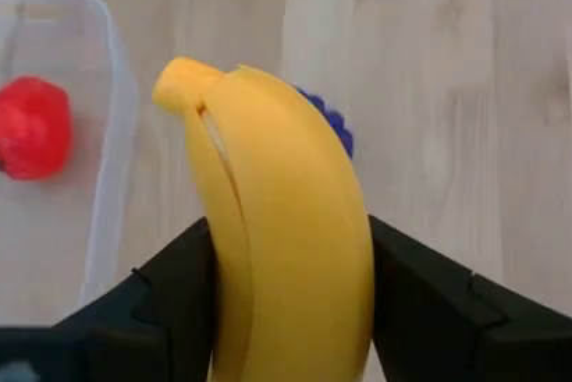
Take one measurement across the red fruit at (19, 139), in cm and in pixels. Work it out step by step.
Real size ≈ 5.8 cm
Edge pixels: (19, 78), (19, 179)
Size in pixels = 179 - 78 = 101 px
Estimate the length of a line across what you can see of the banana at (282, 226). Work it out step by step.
Real size ≈ 2.8 cm
Edge pixels: (213, 239), (365, 212)
Size in pixels = sqrt((365 - 213)^2 + (239 - 212)^2) = 154 px
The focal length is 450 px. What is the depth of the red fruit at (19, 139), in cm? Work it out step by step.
Depth = focal length * real size / size in pixels = 450 * 5.8 / 101 = 25.8 cm
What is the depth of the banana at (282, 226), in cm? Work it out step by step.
Depth = focal length * real size / size in pixels = 450 * 2.8 / 154 = 8.2 cm
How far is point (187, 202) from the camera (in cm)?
28.7
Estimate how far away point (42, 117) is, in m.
0.252
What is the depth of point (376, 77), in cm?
29.8
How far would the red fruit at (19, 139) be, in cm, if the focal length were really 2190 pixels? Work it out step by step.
Depth = focal length * real size / size in pixels = 2190 * 5.8 / 101 = 125.8 cm
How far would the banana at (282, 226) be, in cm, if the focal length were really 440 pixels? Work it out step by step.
Depth = focal length * real size / size in pixels = 440 * 2.8 / 154 = 8.0 cm
